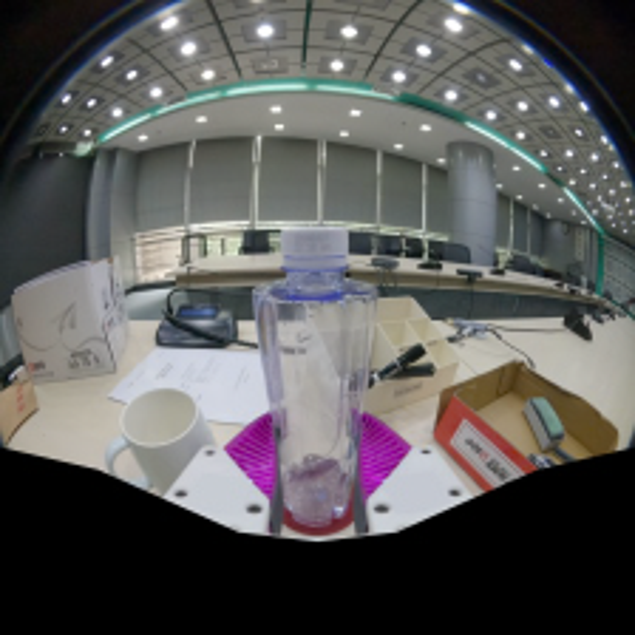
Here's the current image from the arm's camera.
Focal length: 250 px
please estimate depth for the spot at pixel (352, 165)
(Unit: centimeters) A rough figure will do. Roughly 466 cm from the viewpoint.
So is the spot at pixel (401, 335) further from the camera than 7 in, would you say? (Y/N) Y
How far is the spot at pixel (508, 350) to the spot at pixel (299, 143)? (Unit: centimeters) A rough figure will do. Somewhere around 530 cm.
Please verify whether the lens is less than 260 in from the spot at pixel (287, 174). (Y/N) Y
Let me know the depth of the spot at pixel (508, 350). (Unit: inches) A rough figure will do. The spot at pixel (508, 350) sits about 20 in away.
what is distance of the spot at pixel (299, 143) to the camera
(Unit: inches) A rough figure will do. The camera is 166 in from the spot at pixel (299, 143).
